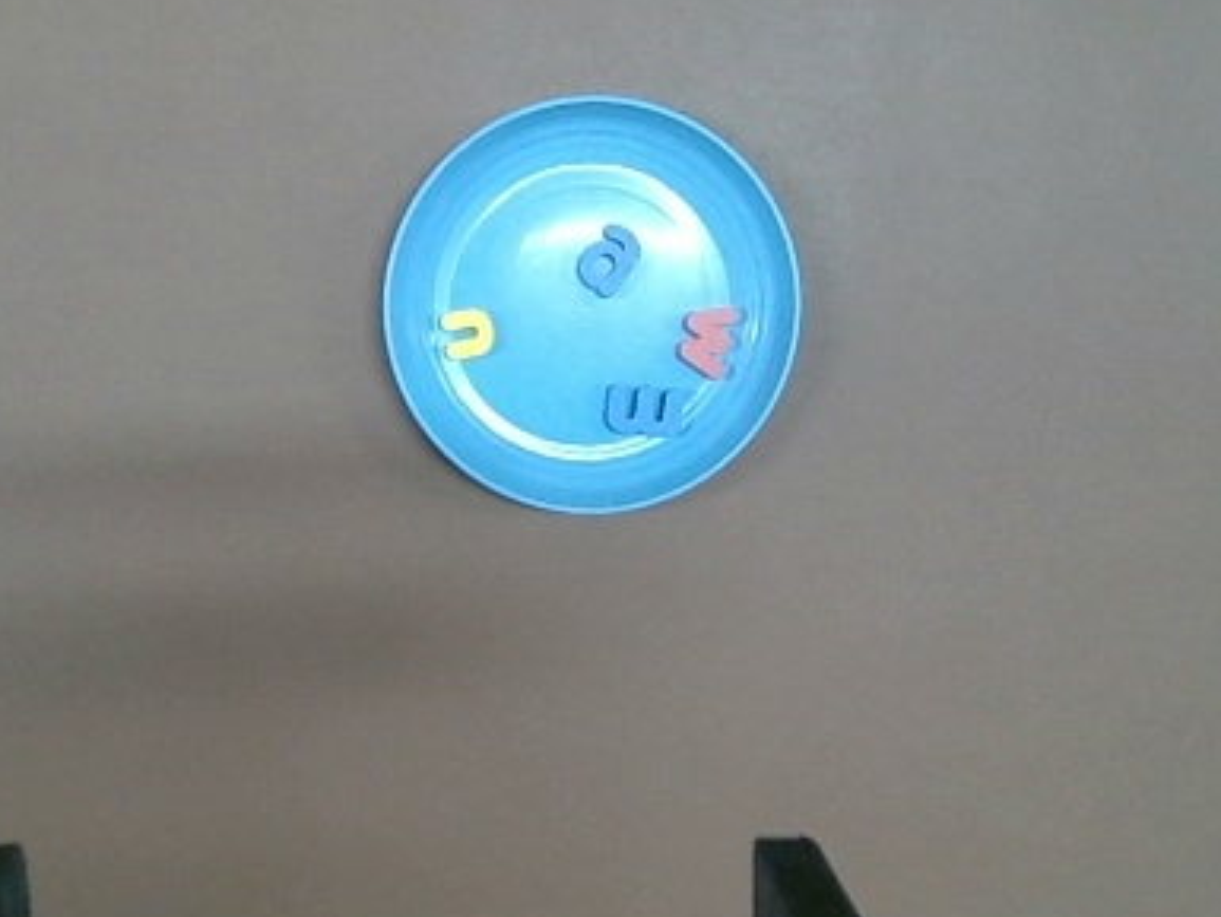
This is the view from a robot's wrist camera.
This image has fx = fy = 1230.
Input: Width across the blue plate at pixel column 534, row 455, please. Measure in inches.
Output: 7.9 in.
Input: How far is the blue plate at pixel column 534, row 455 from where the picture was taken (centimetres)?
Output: 60.2 cm.
